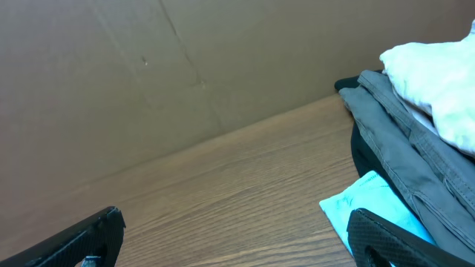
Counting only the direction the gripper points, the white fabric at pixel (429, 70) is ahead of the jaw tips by 295 mm.
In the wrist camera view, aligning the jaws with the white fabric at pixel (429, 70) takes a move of 289 mm right and 8 mm up.
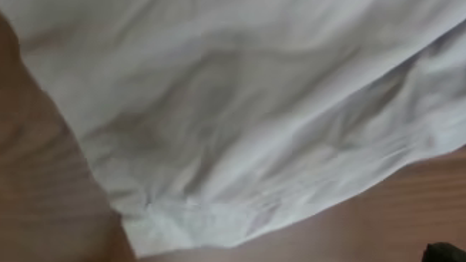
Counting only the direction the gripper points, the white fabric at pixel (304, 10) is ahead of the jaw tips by 211 mm.
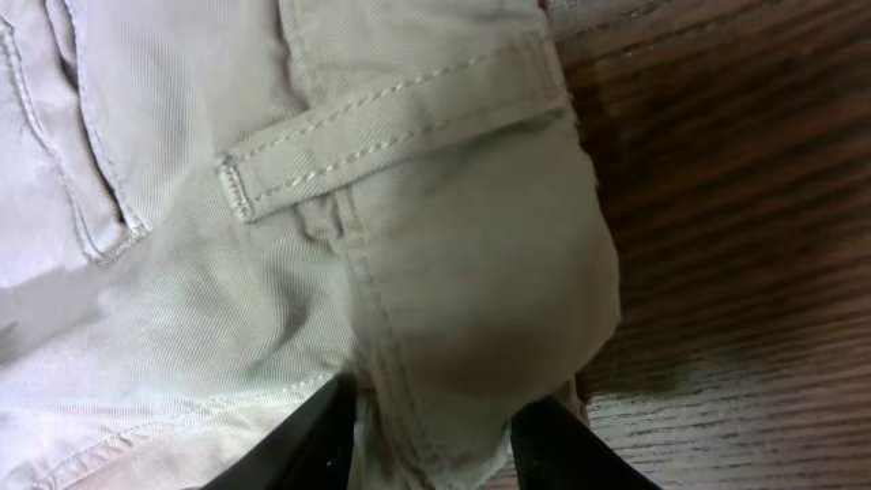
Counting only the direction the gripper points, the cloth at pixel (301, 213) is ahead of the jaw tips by 6 mm.
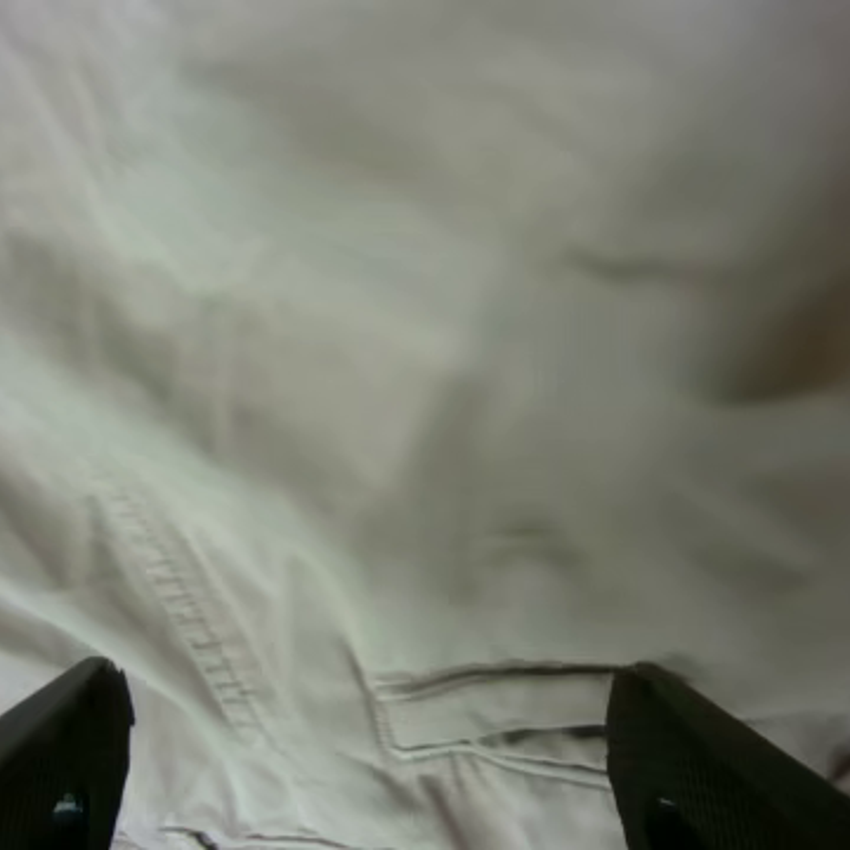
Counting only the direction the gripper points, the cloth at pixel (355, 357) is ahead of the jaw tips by 105 mm.
